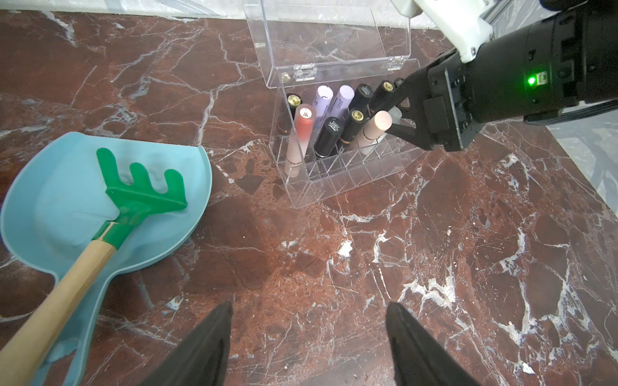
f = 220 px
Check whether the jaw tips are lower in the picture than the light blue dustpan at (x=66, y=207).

yes

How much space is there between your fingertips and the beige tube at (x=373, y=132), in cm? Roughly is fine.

19 centimeters

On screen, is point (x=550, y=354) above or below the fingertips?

below

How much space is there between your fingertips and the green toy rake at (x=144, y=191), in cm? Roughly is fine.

19 centimeters

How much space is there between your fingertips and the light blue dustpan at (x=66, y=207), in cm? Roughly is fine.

24 centimeters

